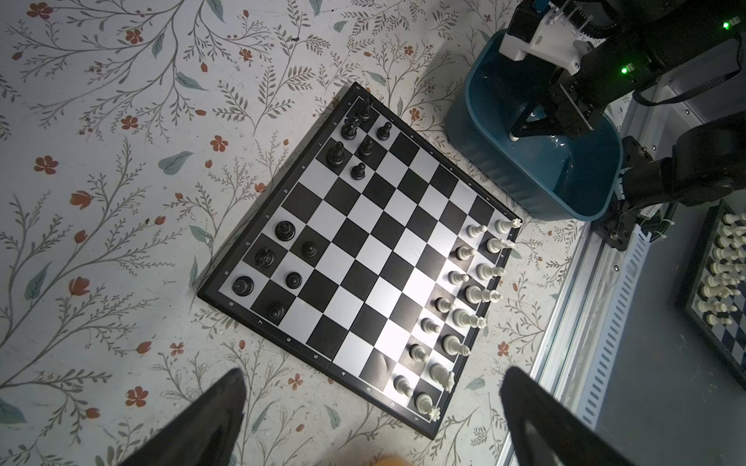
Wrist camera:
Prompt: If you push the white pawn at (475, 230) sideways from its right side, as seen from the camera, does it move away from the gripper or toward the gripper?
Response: toward the gripper

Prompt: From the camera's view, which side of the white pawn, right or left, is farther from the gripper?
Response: right

